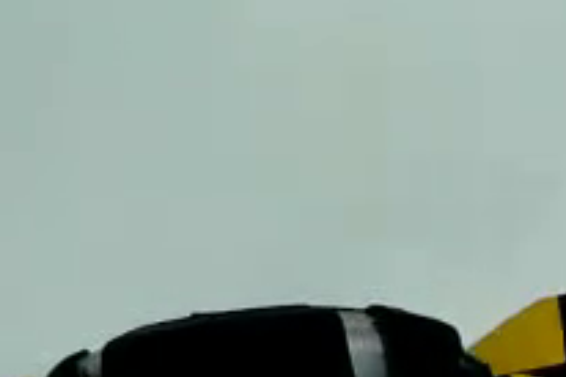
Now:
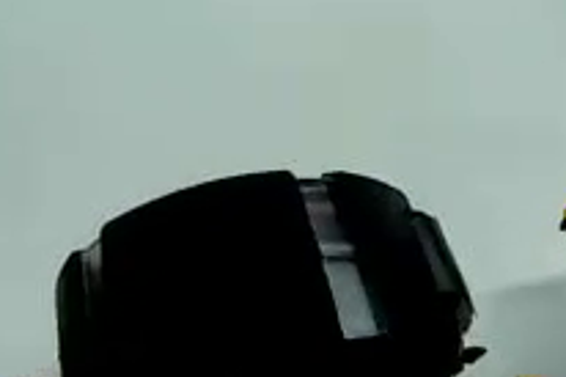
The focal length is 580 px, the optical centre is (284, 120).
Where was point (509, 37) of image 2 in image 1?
[550, 94]
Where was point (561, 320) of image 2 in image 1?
out of view
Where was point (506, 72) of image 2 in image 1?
[543, 133]
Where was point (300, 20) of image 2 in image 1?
[339, 52]
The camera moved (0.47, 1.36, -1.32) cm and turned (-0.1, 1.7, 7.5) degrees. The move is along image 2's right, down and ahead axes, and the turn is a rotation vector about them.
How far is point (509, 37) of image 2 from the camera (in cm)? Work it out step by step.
Match in image 1: (550, 94)
Lens distortion: too large to triangulate
Depth by eye ≈ 29.2 cm
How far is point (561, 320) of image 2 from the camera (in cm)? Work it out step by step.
Match in image 1: out of view, so can't triangulate
Depth by eye ≈ 18.5 cm
